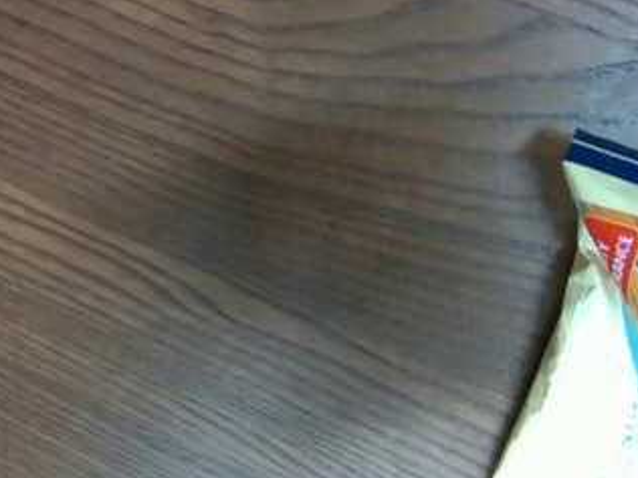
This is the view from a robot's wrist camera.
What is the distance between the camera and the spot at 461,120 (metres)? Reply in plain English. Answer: The distance between the lens and the spot at 461,120 is 0.221 m.
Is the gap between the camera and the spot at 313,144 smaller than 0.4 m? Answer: Yes.
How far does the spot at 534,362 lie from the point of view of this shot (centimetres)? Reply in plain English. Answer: In this image, the depth of the spot at 534,362 is roughly 23.0 cm.
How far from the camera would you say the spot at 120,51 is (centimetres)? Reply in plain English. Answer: The z-distance from the camera to the spot at 120,51 is 23.7 cm.
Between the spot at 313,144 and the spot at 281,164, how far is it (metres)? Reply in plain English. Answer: A string stretched from the spot at 281,164 to the spot at 313,144 would measure 0.013 m.
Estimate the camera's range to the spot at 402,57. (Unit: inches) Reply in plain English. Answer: Relative to the camera, the spot at 402,57 sits at a depth of 8.7 in.
